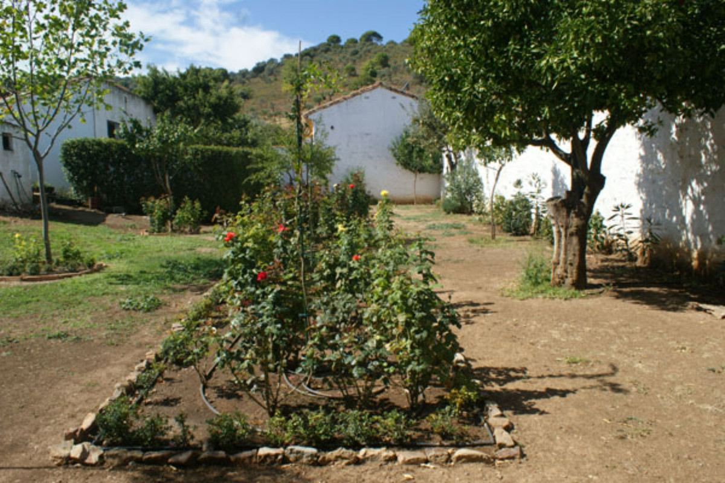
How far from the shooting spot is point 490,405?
147 inches

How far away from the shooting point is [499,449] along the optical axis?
10.6ft

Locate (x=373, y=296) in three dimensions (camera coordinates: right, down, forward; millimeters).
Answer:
(80, 397, 3729)

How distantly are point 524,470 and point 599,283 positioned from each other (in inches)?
208

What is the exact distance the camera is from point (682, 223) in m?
7.91

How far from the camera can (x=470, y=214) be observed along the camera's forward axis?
61.3 feet

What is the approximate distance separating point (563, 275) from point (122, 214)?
543 inches

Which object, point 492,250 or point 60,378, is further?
point 492,250

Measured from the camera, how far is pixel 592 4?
17.3ft

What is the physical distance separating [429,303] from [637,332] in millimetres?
3207

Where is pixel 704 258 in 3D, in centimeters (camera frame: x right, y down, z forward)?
(487, 24, 739)

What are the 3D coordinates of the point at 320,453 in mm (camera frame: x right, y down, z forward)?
(-257, 1299, 3174)

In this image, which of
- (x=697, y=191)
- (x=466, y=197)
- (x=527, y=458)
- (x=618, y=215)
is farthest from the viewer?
(x=466, y=197)

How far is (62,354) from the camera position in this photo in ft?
16.4

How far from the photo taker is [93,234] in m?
12.4

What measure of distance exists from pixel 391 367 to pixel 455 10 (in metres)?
4.95

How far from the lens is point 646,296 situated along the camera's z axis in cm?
692

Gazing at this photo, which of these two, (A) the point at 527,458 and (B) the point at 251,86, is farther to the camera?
(B) the point at 251,86

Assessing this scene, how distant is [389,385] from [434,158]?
21.1 meters

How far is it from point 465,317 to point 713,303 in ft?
10.1

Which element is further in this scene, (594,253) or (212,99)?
(212,99)

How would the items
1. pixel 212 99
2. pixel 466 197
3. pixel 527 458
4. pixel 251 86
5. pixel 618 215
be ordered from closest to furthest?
pixel 527 458
pixel 618 215
pixel 466 197
pixel 212 99
pixel 251 86

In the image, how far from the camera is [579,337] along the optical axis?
5.42m
